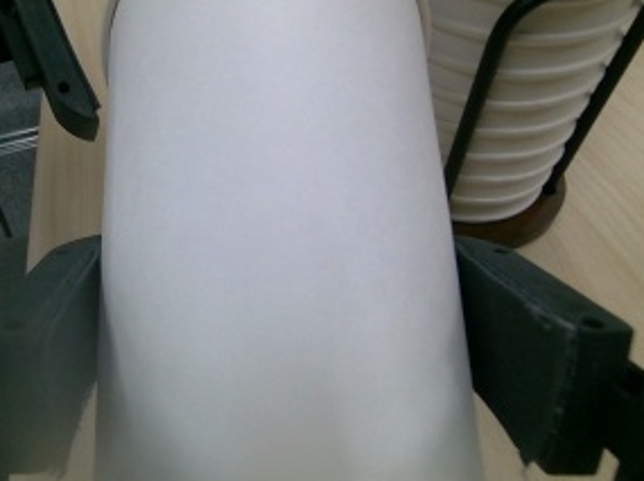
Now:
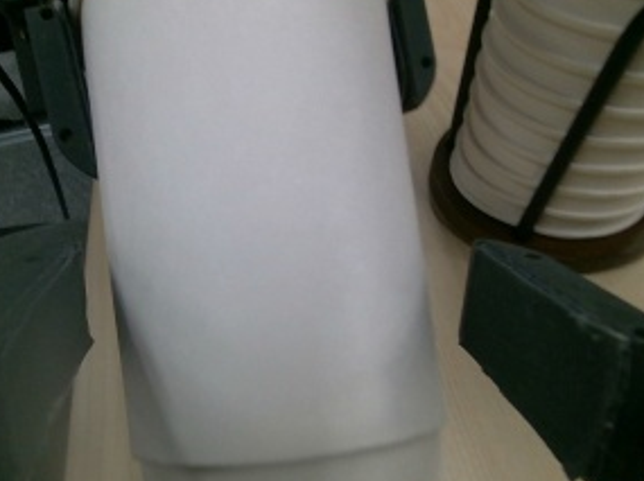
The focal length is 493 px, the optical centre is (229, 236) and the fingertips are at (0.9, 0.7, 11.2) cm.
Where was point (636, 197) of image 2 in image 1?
[528, 181]
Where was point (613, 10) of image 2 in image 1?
[482, 15]
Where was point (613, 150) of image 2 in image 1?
[500, 139]
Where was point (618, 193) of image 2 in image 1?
[511, 178]
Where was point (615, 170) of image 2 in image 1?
[506, 158]
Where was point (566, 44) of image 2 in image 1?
[447, 45]
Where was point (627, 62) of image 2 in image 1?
[497, 60]
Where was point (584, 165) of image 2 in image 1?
[478, 155]
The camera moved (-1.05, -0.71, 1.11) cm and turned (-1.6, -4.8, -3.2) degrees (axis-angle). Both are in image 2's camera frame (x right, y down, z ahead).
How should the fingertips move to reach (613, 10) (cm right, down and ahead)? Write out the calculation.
In image 1: (482, 15)
Lens distortion: small
Without the rotation = (482, 15) rotated by (1.6, 4.8, 3.2) degrees = (554, 3)
Parallax in x = 554 - 613 = -59 px
Pixels from centre = 554 - 229 = 325 px
Depth = (focal length × move right - pixels from centre × move ahead) / parallax = (493 × (-1.05) - 325 × 1.11) / (-59) = (-517.65 - 360.75) / (-59) = -878.4 / (-59) = 14.9 cm
Right of the camera = (x - centre x) × depth / focal length = (613 - 229) × 14.9 / 493 = 11.6 cm
Down from the camera = (y - centre y) × depth / focal length = (10 - 236) × 14.9 / 493 = -6.8 cm
From the fingertips = (right, down, depth) - fingertips = (11.6, -6.8, 14.9) - (0.9, 0.7, 11.2) = (10.7, -7.5, 3.7) cm
Would the fingertips close on that exact spot? no
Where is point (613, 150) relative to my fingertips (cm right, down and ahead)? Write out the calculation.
In image 1: (500, 139)
Lens distortion: small
Without the rotation = (500, 139) rotated by (1.6, 4.8, 3.2) degrees = (564, 137)
Parallax in x = 564 - 613 = -49 px
Pixels from centre = 564 - 229 = 335 px
Depth = (focal length × move right - pixels from centre × move ahead) / parallax = (493 × (-1.05) - 335 × 1.11) / (-49) = (-517.65 - 371.85) / (-49) = -889.5 / (-49) = 18.2 cm
Right of the camera = (x - centre x) × depth / focal length = (613 - 229) × 18.2 / 493 = 14.2 cm
Down from the camera = (y - centre y) × depth / focal length = (150 - 236) × 18.2 / 493 = -3.2 cm
From the fingertips = (right, down, depth) - fingertips = (14.2, -3.2, 18.2) - (0.9, 0.7, 11.2) = (13.3, -3.9, 7.0) cm
Would the fingertips close on that exact spot? no
